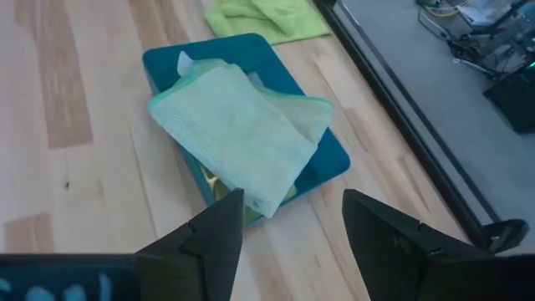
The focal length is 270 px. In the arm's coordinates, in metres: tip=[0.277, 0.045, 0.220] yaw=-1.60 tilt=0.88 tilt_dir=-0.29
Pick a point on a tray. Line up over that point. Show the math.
Tray: pixel (330, 163)
Going straight down, the gripper lands at: (217, 261)
Error right in the image ≈ 0.139 m
Error up in the image ≈ 0.129 m
Image right, in the arm's axes = (cos(yaw), sin(yaw)) = (cos(-1.60), sin(-1.60)) = (-0.029, -1.000)
Image up, in the arm's axes = (-sin(yaw), cos(yaw)) = (1.000, -0.029)
Move = error right × image right + error up × image up = 0.139 × (-0.029, -1.000) + 0.129 × (1.000, -0.029) = (0.125, -0.143) m
Target = tip + move = (0.277, 0.045) + (0.125, -0.143) = (0.402, -0.098) m
Length of the move = √(0.125² + (-0.143)²) = 0.190 m
Lined up already (within 0.02 m)? 0.190 ≥ 0.02, so no
